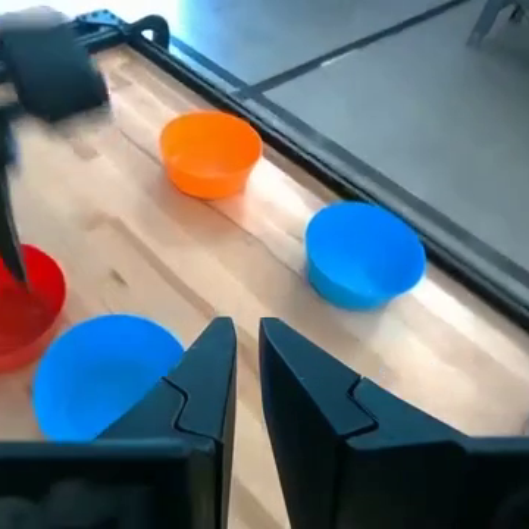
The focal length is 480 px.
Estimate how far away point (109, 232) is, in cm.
51.1
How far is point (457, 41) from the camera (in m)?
2.77
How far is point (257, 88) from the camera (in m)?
2.26
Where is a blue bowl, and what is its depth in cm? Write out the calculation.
Location: (115, 353)
Edges: (39, 421), (153, 322)
Apparent size = √((153 − 39)² + (421 − 322)²) = 151 px
Real size ≈ 11.1 cm
Depth = focal length × real size / apparent size = 480 × 11.1 / 151 = 35.3 cm
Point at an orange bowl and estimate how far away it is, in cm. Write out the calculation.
Location: (209, 141)
Edges: (162, 155), (259, 155)
Apparent size = 259 − 162 = 97 px
Real size ≈ 11.4 cm
Depth = focal length × real size / apparent size = 480 × 11.4 / 97 = 56.4 cm
